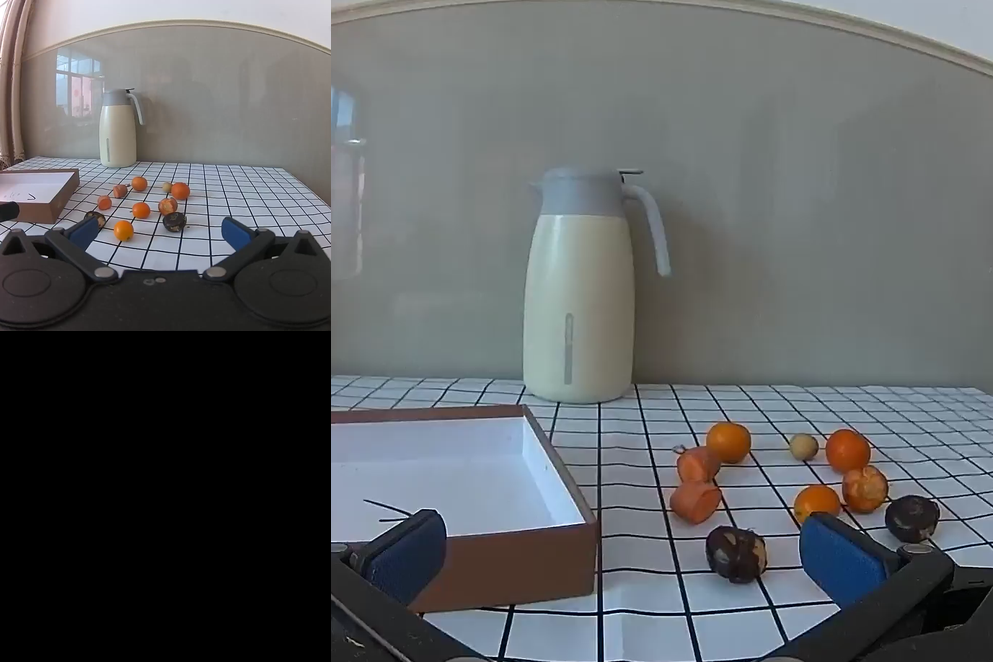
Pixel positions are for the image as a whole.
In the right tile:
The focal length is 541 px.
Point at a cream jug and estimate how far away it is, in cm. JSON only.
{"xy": [579, 292], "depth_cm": 59.5}
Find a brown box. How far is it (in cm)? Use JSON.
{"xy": [499, 570], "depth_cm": 26.3}
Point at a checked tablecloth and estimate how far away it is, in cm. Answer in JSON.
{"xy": [770, 616], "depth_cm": 26.8}
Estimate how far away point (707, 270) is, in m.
0.715
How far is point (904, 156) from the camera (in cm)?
68.5
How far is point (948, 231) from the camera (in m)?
0.713
